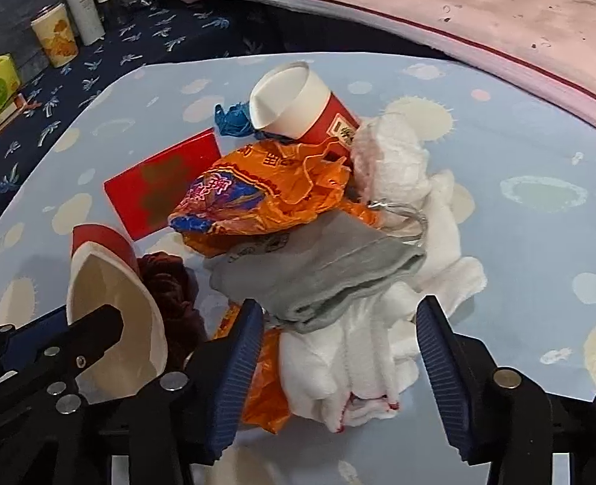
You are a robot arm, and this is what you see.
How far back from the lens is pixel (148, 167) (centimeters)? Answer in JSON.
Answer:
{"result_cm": 24.4}
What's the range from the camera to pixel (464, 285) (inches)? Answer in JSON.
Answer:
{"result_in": 6.5}
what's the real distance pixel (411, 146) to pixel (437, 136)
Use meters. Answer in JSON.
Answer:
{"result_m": 0.110}
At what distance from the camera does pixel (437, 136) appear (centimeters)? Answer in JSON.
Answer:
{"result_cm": 27.8}
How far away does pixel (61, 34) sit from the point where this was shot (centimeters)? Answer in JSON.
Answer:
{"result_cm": 59.1}
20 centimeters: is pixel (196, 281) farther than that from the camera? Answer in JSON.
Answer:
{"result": true}
